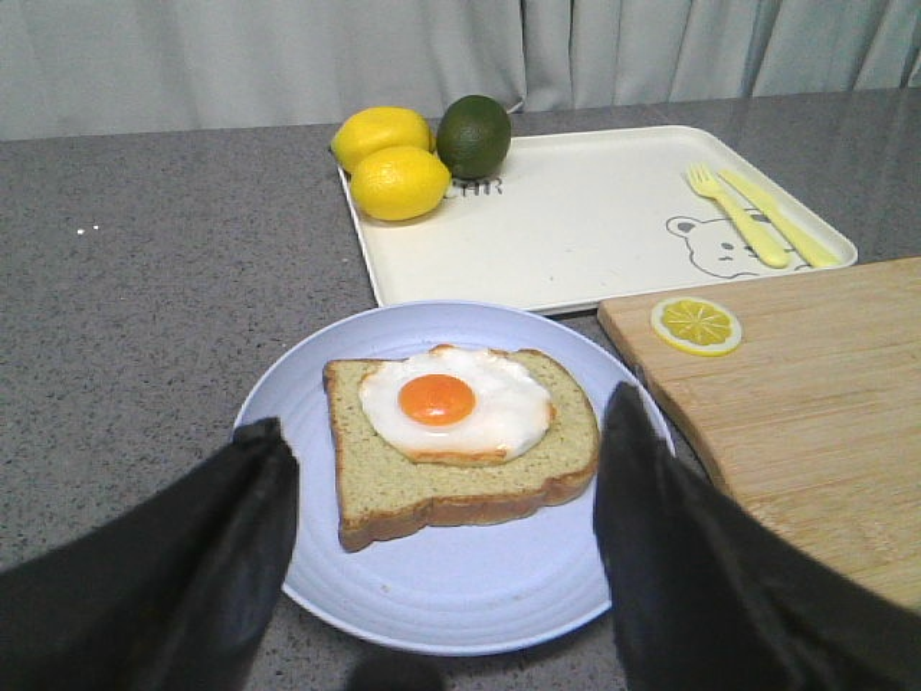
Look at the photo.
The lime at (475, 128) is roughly 0.065 metres across.
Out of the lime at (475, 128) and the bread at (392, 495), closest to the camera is the bread.
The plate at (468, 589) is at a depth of 0.328 metres.
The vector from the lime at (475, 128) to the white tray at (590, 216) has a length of 0.124 metres.
